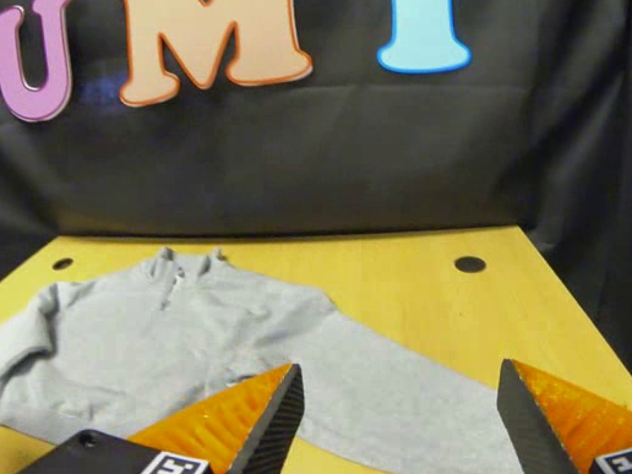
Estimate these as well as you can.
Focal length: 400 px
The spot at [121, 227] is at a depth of 0.817 m.
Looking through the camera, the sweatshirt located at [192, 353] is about 0.475 m away.
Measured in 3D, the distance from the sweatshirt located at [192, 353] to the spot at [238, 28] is 0.601 m.
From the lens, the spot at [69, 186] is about 0.766 m away.
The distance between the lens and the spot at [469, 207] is 0.733 m.
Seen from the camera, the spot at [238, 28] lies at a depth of 0.611 m.
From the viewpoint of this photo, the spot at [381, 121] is 0.676 m away.
